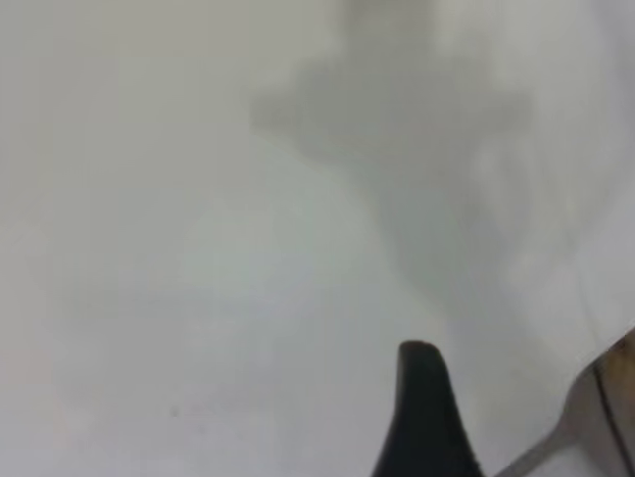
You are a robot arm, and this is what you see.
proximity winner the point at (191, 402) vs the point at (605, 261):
the point at (605, 261)
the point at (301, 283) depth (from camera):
45 centimeters
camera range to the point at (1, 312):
48 centimeters
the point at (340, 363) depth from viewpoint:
47 centimeters
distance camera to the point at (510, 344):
45 centimeters
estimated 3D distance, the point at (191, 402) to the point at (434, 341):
20 centimeters
